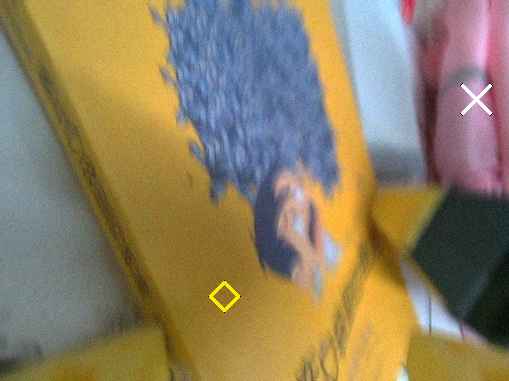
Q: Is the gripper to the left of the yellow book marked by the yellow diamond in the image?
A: No.
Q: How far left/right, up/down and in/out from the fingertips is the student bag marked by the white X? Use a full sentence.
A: Getting the fingertips onto the student bag marked by the white X requires moving 152 mm to the right, 31 mm up and 230 mm forward.
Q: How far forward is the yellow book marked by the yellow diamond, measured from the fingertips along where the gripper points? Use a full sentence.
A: Along the tool axis, the yellow book marked by the yellow diamond sits beyond the tool tip by 11 mm.
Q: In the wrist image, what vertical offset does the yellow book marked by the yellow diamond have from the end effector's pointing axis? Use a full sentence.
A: In the tool frame, the up-or-down offset from the tool line to the yellow book marked by the yellow diamond is 7 mm up.
